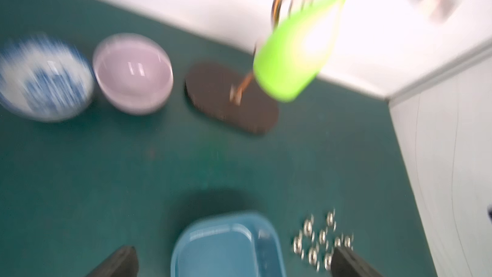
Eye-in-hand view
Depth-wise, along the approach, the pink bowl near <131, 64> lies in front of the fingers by 12.2 in.
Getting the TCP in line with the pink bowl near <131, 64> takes 7.0 in left and 1.8 in up.
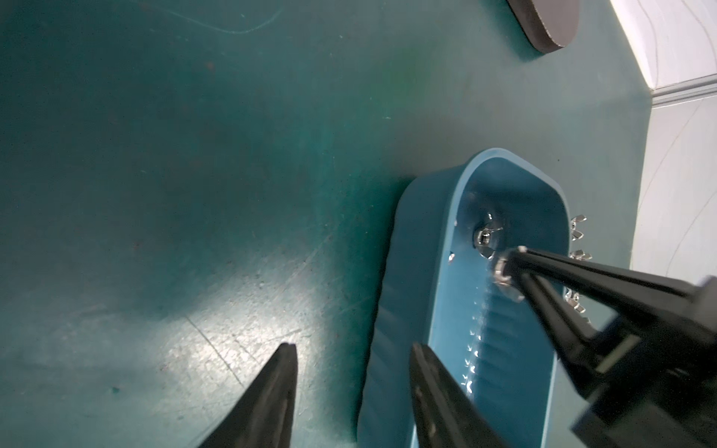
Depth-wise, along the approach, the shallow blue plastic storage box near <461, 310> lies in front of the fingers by 4.6 in.
